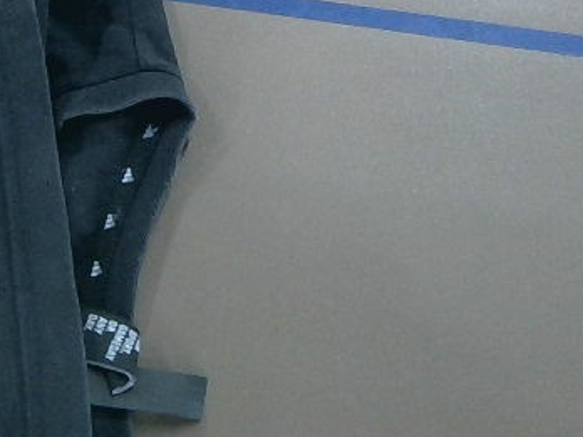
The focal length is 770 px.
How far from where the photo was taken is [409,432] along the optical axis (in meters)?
0.31

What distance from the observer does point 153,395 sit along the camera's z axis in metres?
0.30

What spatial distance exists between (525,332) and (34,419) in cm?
19.3

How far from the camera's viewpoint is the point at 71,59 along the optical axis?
1.095 ft

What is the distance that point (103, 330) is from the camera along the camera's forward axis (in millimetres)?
304

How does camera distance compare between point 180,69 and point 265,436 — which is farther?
point 180,69

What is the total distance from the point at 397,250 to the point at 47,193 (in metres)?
0.15

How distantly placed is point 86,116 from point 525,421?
0.712ft

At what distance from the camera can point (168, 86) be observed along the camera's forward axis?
1.056 ft

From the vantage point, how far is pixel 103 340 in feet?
0.99

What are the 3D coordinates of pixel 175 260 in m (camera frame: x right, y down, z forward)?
(-0.048, 0.017, 0.321)

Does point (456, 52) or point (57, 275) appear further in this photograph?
point (456, 52)

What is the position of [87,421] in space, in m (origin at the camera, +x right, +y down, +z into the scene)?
(-0.076, 0.075, 0.295)

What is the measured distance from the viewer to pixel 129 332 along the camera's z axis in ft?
1.00

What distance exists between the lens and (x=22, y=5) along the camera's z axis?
325 millimetres

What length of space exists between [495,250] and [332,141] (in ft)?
0.27

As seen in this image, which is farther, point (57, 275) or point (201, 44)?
point (201, 44)

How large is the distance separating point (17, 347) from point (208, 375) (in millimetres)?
75

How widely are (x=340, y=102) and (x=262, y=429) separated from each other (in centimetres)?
13.8

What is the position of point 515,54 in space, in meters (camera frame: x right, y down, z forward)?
(0.099, -0.072, 0.338)

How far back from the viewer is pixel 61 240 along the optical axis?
31.5 centimetres
